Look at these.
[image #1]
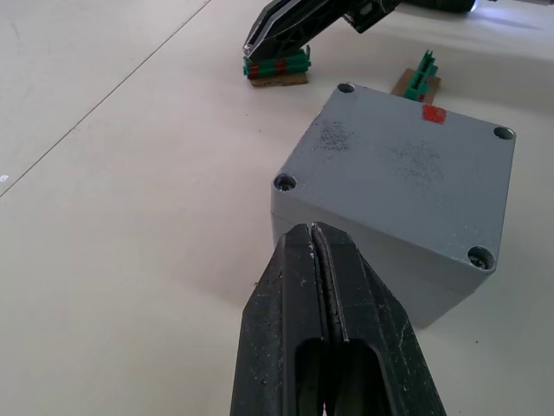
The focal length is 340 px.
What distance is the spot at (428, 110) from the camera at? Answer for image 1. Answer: 13.2 cm
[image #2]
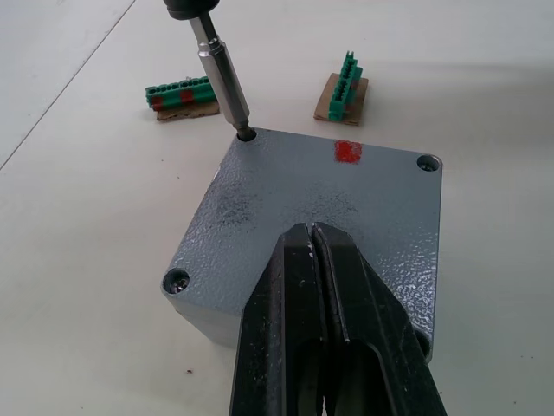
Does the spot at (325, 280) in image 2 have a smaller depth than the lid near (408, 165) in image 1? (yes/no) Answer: yes
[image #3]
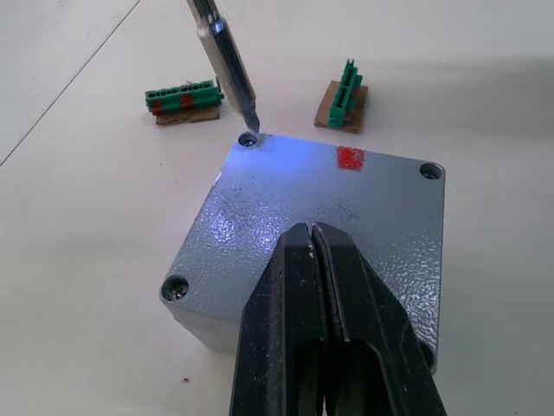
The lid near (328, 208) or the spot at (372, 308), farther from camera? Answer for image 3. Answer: the lid near (328, 208)
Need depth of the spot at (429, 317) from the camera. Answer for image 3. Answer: 7.7 cm
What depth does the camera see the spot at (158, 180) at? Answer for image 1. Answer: 17.4 cm
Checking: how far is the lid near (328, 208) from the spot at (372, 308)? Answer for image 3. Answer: 3.9 cm
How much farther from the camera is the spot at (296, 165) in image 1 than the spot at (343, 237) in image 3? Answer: 2.4 cm
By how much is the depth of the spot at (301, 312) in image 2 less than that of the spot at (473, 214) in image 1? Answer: 4.1 cm
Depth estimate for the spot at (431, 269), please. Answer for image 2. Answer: 8.5 cm
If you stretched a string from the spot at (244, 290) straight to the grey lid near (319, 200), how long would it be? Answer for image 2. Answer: 3.5 cm
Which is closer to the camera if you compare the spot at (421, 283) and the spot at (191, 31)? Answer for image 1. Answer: the spot at (421, 283)
